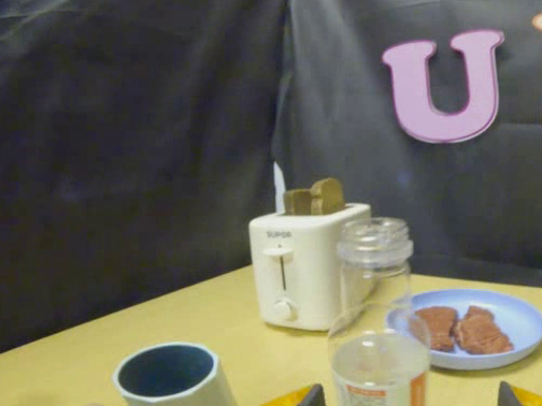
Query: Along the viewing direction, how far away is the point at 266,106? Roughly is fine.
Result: 1.15 m
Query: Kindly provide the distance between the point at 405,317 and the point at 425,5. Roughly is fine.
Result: 0.99 m
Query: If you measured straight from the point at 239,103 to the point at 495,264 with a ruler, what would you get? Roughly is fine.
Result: 0.90 m
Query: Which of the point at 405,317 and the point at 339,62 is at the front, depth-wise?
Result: The point at 405,317
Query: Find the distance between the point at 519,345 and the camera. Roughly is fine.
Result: 0.28 m
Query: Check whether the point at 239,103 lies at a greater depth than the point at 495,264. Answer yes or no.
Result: Yes
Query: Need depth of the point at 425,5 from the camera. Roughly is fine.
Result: 0.78 m
